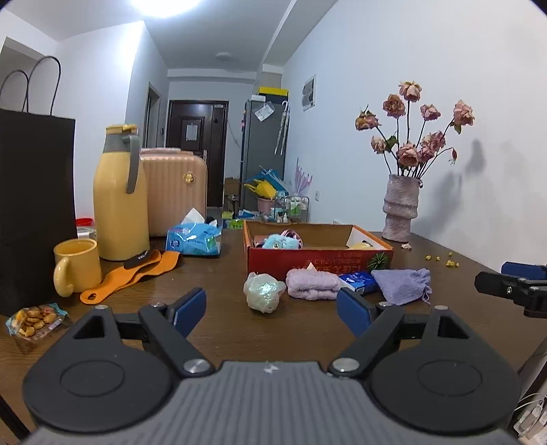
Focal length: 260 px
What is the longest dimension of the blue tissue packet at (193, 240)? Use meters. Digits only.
0.130
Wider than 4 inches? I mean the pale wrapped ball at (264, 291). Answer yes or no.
no
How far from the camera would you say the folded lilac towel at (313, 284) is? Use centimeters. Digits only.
43.7
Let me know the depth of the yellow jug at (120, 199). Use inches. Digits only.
18.9
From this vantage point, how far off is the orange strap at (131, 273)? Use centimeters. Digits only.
44.7
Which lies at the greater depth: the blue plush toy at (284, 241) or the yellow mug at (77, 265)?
blue plush toy
